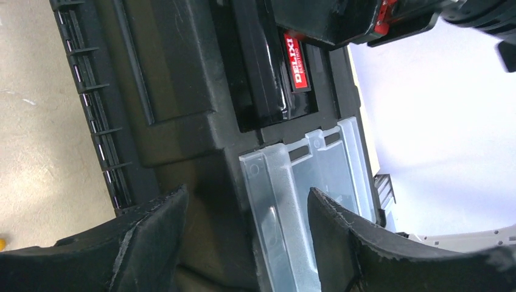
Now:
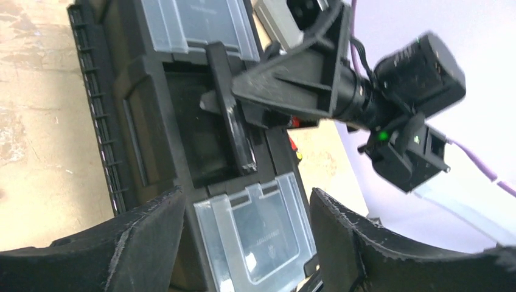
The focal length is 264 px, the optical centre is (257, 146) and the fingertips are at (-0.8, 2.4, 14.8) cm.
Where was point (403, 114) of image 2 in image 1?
out of view
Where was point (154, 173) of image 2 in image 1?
[168, 104]
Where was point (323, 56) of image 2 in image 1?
out of view
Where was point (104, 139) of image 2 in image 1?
[78, 46]
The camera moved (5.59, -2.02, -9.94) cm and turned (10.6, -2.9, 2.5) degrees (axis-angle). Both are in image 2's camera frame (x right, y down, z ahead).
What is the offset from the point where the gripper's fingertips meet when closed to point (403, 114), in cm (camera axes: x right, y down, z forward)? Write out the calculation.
In image 1: out of view, so can't triangulate
Estimated depth ≈ 27.2 cm
Right of the camera ≈ 15.3 cm
Down from the camera ≈ -3.3 cm
Offset = (right, down, depth) - fingertips = (15.3, -3.3, 27.2) - (-0.8, 2.4, 14.8) = (16.1, -5.7, 12.4) cm
If I closed now, would that point be between the fingertips? no
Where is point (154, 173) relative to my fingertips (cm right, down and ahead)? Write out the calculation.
In image 1: (168, 104)
Lens distortion: small
Without the rotation = (168, 104) rotated by (-10.6, 2.9, -2.5) degrees = (183, 157)
Disparity in x = 183 - 154 = 29 px
Pixels from centre = 183 - 257 = -74 px
Depth = (focal length * move right - pixels from centre * move ahead) / disparity = (264 * 5.59 - (-74) * (-9.94)) / 29 = (1475.76 - 735.56) / 29 = 740.2 / 29 = 25.5 cm
Right of the camera = (x - centre x) * depth / focal length = (154 - 257) * 25.5 / 264 = -9.9 cm
Down from the camera = (y - centre y) * depth / focal length = (173 - 146) * 25.5 / 264 = 2.6 cm
Offset = (right, down, depth) - fingertips = (-9.9, 2.6, 25.5) - (-0.8, 2.4, 14.8) = (-9.1, 0.2, 10.7) cm
If I closed now, would that point be between the fingertips? no
